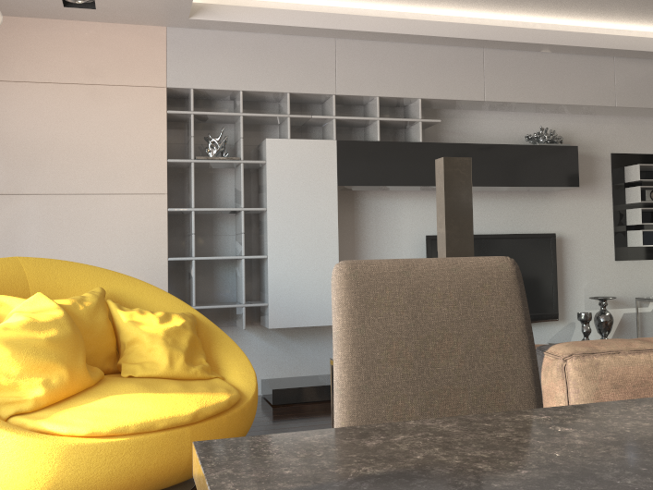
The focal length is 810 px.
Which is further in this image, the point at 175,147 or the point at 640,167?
the point at 640,167

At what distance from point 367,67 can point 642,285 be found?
3002mm

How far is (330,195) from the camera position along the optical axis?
18.5ft

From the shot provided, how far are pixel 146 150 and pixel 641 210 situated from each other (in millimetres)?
3878

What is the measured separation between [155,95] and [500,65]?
8.21 ft

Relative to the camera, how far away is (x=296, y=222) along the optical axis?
220 inches

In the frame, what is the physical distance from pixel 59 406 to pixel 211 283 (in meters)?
2.57

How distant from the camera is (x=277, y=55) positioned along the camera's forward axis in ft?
18.3

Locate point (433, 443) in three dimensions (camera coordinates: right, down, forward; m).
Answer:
(0.12, 0.22, 0.92)

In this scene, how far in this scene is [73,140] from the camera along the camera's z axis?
208 inches

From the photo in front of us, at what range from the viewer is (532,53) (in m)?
6.03

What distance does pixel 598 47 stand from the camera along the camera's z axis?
5917mm

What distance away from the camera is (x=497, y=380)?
1.45m

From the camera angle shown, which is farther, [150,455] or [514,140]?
[514,140]

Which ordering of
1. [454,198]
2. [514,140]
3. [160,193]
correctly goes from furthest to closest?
1. [514,140]
2. [160,193]
3. [454,198]

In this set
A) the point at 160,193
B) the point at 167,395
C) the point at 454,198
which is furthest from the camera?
the point at 160,193

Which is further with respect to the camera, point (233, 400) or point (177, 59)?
point (177, 59)

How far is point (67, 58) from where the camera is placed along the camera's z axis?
5282 millimetres

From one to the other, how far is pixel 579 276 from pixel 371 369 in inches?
215

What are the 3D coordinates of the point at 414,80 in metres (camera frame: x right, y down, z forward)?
(0.63, -1.19, 5.81)

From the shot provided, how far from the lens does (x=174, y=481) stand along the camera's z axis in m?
3.36

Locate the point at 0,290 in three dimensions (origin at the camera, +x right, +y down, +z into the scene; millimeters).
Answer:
(-1439, 198, 3811)

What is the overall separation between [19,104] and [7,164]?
0.37m
